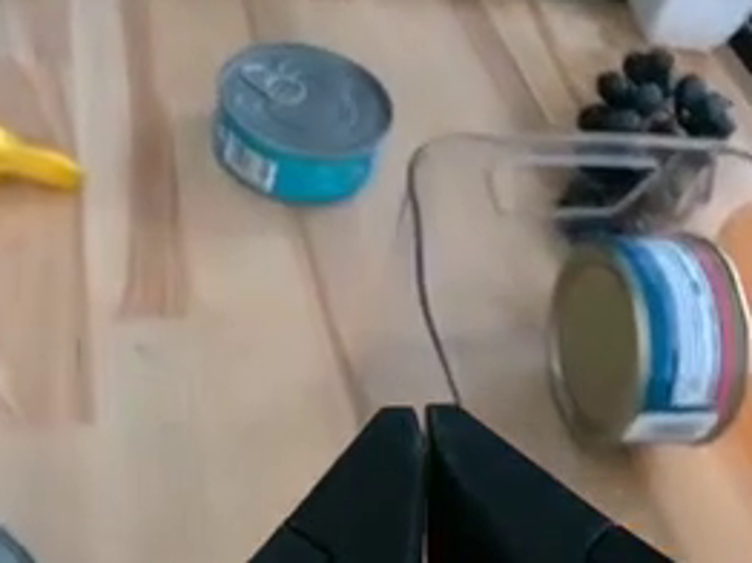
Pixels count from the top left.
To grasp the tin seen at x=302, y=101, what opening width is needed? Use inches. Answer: 3.1
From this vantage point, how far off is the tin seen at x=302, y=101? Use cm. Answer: 44.7
